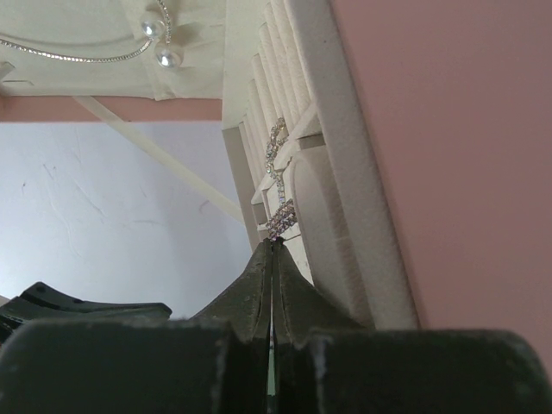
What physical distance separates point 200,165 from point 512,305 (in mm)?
527

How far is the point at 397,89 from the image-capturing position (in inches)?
2.79

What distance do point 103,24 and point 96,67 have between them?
4.9 cm

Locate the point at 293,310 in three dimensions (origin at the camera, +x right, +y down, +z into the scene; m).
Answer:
(0.004, 0.023, 0.081)

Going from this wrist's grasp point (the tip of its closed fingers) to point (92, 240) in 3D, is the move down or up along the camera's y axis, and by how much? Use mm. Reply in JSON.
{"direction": "down", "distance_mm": 36}

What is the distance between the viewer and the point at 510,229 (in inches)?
2.83

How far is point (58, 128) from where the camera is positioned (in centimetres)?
48.4

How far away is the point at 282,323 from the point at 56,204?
571mm

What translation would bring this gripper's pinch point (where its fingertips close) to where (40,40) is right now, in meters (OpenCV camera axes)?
(-0.130, -0.110, 0.057)

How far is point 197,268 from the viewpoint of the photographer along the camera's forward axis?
694 millimetres

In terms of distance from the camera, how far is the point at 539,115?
0.075 meters

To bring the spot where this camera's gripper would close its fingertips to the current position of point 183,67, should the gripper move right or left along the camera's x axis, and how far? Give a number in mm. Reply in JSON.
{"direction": "left", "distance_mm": 57}

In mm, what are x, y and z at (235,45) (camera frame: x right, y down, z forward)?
(-19, -77, 177)

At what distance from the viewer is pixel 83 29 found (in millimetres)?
200

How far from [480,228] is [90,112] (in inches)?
11.28

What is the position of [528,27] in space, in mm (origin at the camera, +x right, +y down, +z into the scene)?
(52, -37, 76)

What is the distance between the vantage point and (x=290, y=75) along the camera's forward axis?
141mm

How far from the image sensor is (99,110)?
0.281 m

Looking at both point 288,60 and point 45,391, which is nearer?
point 45,391

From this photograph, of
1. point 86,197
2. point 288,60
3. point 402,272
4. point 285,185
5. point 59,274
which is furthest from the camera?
point 59,274

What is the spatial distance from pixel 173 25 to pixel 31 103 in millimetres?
157

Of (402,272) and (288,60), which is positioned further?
(288,60)

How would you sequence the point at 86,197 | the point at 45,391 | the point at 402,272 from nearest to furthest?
the point at 45,391 < the point at 402,272 < the point at 86,197

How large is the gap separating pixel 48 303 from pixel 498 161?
34.6 cm

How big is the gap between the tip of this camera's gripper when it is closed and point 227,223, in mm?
508

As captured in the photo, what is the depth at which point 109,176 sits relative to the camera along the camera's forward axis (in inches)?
21.27

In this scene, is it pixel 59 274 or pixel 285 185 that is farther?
pixel 59 274
